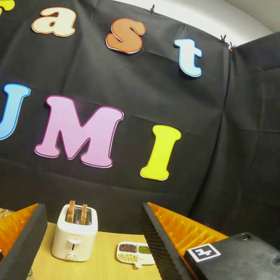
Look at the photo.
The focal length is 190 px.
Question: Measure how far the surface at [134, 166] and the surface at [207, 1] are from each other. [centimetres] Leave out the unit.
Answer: 163.6

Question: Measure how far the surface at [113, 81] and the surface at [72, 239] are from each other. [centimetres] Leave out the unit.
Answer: 74.3

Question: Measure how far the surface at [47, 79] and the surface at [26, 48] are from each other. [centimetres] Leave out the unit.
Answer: 22.6

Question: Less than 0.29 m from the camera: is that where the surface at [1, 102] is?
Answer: Nope

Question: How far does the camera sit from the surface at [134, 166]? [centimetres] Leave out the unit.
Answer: 87.8

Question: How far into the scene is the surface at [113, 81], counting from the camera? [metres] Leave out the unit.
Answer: 0.843

